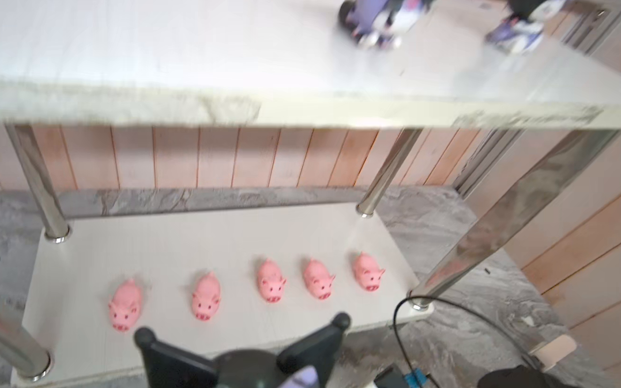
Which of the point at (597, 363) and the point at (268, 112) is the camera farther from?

The point at (597, 363).

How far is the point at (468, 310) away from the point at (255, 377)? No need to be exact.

Roughly 56 cm.

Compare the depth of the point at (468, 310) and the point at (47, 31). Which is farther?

The point at (468, 310).

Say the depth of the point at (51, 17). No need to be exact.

Roughly 12 cm.

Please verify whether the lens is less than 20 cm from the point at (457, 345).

No.

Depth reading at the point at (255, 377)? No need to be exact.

Roughly 7 cm.

